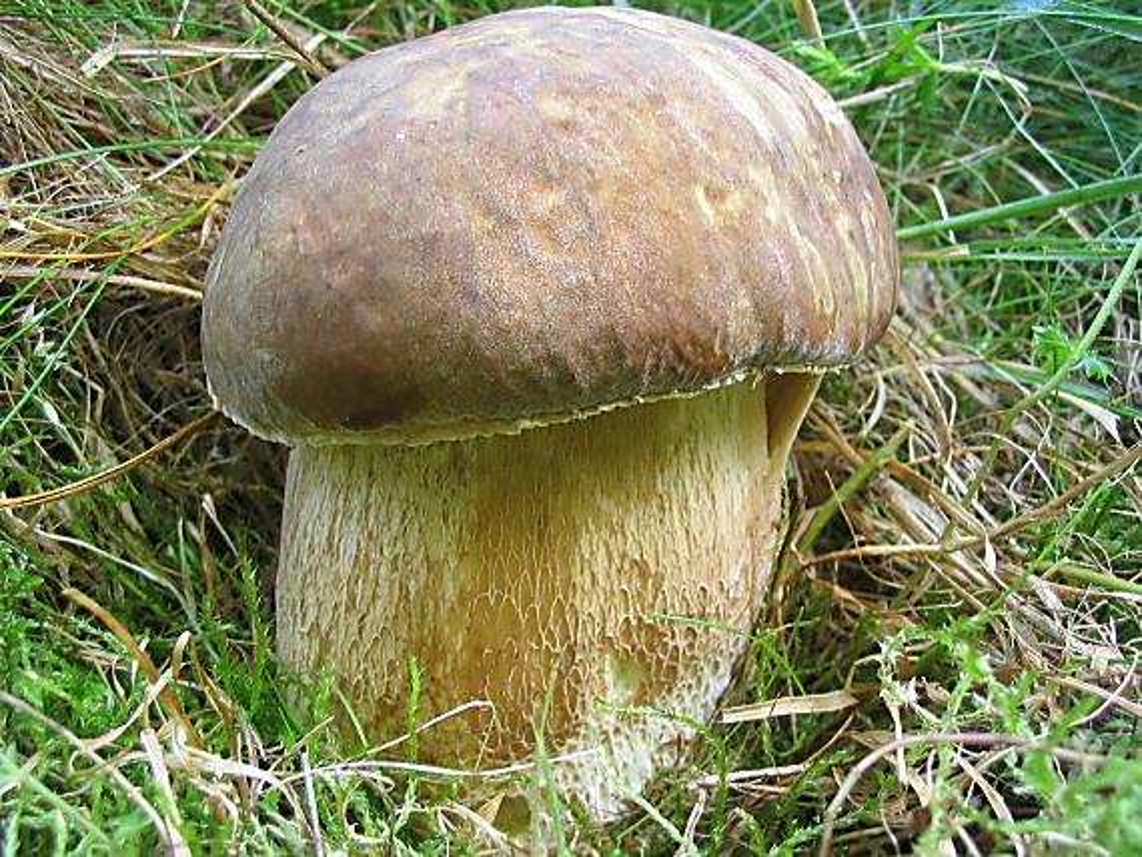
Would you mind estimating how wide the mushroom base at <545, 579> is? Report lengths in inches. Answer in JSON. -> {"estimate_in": 3.5}
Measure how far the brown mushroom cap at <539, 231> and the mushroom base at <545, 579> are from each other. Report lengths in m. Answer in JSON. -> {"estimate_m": 0.064}
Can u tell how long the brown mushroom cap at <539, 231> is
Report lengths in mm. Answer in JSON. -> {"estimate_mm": 102}
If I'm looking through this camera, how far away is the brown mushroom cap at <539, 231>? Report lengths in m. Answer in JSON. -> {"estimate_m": 0.221}
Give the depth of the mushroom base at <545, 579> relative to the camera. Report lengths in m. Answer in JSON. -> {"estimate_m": 0.254}
